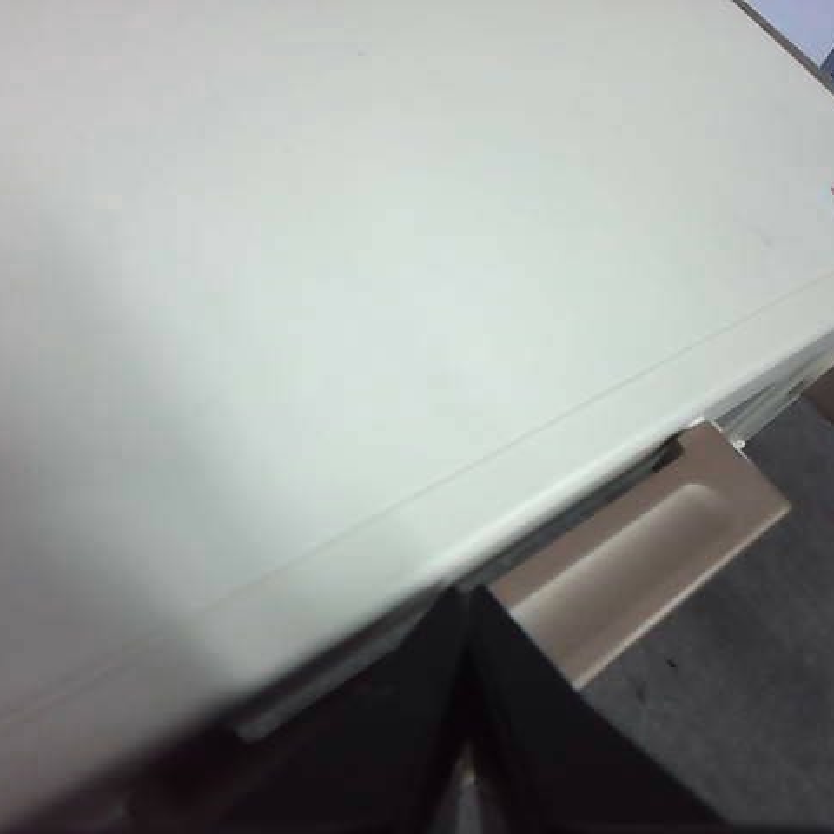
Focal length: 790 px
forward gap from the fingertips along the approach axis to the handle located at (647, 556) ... 2.6 cm.
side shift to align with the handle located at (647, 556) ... Right 3.3 cm.
